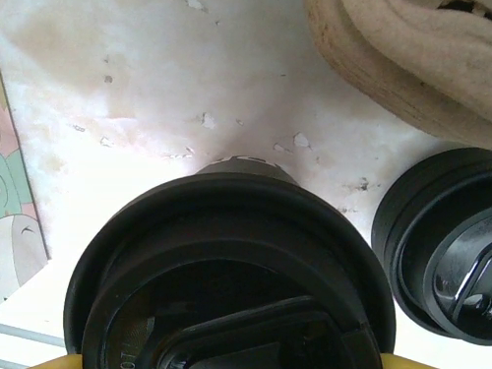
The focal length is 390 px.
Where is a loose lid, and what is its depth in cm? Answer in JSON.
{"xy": [466, 250], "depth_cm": 16.1}
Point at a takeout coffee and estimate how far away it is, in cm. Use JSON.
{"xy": [232, 334], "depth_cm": 8.6}
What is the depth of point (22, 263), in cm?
20.5
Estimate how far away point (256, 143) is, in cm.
19.7
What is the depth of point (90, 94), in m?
0.196
